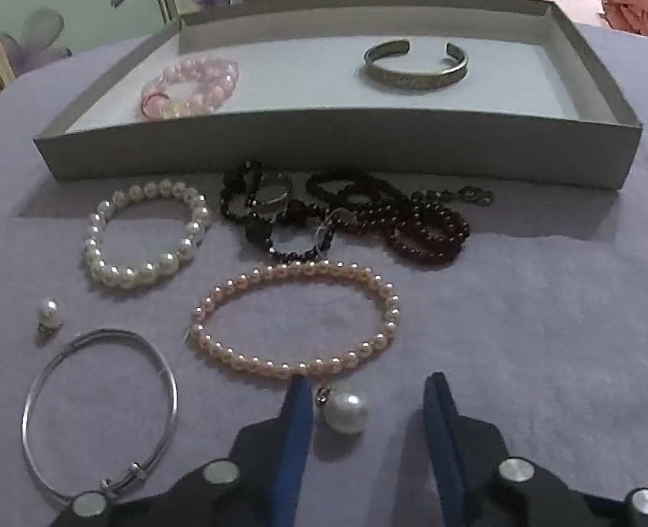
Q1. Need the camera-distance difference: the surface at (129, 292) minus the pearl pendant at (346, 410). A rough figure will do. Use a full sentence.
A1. Along the optical axis, the surface at (129, 292) is offset behind the pearl pendant at (346, 410) by 5 centimetres.

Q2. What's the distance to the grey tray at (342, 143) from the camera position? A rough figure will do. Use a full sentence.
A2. The grey tray at (342, 143) is at a depth of 19 centimetres.

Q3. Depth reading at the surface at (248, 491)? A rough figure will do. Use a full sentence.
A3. The z-distance from the camera to the surface at (248, 491) is 7 centimetres.

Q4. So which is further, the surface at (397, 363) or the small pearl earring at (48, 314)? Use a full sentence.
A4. Ranking the surface at (397, 363) and the small pearl earring at (48, 314) by depth, the farther comes out as the small pearl earring at (48, 314).

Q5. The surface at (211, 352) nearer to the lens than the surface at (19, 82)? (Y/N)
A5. Y

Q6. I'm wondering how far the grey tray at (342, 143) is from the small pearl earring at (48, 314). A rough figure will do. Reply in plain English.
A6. Straight-line distance, the small pearl earring at (48, 314) to the grey tray at (342, 143): 15 centimetres.

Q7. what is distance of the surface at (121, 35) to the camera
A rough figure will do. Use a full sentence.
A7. From the lens, the surface at (121, 35) is about 118 centimetres away.

